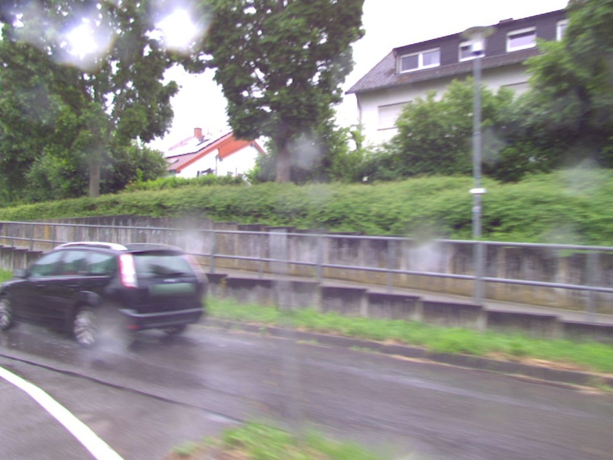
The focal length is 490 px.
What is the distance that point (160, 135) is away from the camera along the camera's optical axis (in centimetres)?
2156

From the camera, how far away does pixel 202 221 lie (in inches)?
555

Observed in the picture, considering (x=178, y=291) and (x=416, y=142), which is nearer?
(x=178, y=291)

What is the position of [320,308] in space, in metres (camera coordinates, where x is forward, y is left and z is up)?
(8.84, -0.25, -1.37)

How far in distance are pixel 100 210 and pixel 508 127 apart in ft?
47.5

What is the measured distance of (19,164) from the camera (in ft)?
99.6

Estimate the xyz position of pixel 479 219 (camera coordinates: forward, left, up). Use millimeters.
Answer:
(9670, -3400, 204)

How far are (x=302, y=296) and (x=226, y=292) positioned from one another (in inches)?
99.0

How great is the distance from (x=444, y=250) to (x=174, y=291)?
5583 mm

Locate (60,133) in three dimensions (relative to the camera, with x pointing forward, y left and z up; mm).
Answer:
(18835, 9328, 3543)

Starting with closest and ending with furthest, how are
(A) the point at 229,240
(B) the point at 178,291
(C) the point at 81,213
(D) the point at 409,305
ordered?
(B) the point at 178,291 < (D) the point at 409,305 < (A) the point at 229,240 < (C) the point at 81,213

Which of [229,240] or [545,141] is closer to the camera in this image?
[229,240]

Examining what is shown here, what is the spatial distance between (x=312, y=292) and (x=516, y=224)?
395 centimetres

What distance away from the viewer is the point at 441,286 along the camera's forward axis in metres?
9.65

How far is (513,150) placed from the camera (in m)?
15.4

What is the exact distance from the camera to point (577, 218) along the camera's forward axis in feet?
28.3

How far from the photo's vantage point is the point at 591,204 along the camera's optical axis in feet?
28.5

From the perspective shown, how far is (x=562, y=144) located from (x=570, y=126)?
52 centimetres

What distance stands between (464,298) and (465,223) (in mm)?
1738

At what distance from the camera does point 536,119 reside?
48.5 feet

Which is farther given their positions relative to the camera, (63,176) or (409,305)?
(63,176)

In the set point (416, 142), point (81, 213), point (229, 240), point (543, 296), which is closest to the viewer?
point (543, 296)

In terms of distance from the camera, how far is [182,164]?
4322 centimetres
